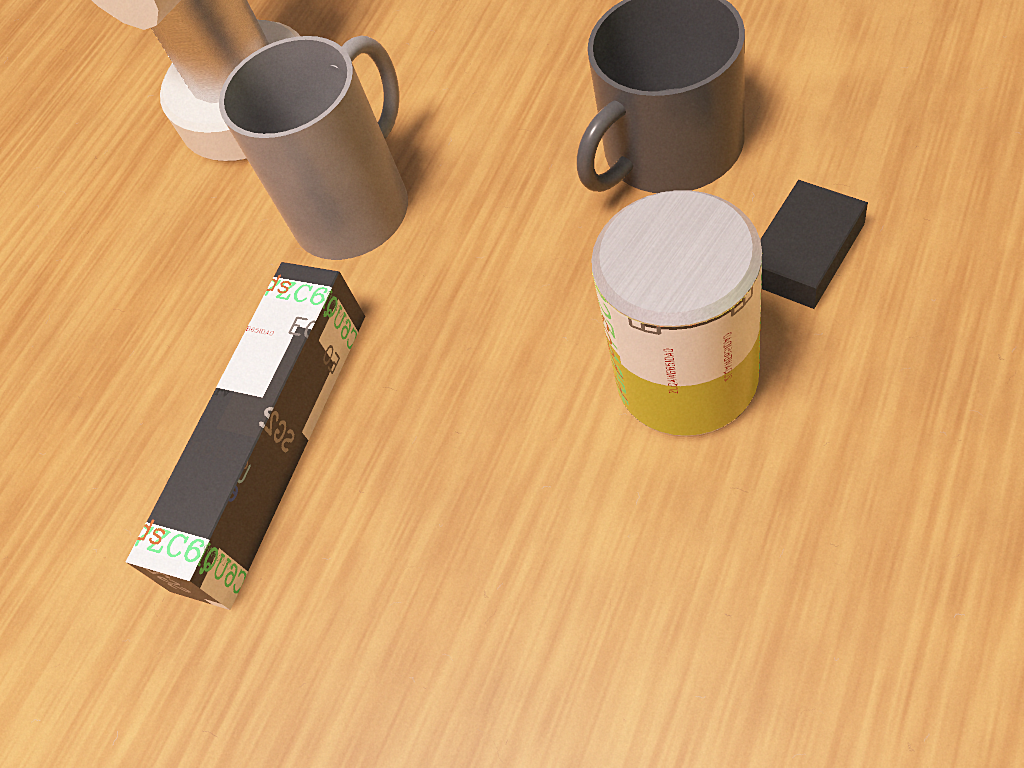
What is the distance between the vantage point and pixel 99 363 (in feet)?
2.017

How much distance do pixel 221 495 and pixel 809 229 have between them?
0.335 metres

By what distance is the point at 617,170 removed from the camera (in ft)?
1.903

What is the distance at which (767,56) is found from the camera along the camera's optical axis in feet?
2.081

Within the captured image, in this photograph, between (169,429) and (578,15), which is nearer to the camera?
(169,429)

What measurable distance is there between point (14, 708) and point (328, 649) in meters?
0.167

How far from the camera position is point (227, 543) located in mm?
499

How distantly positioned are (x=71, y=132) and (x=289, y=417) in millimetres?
349

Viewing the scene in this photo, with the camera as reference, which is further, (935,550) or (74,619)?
(74,619)

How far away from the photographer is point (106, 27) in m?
0.789

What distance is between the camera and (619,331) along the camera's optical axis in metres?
0.448

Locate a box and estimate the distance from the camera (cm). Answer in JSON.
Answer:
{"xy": [809, 242], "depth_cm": 53.2}

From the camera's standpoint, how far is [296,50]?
0.572 metres

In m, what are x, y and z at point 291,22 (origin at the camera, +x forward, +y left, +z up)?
(0.746, 0.164, 0.269)

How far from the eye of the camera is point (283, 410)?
0.525m

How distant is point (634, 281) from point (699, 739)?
0.202 m

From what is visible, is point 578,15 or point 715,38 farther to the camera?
point 578,15

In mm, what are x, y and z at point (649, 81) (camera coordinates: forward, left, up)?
(624, -86, 188)
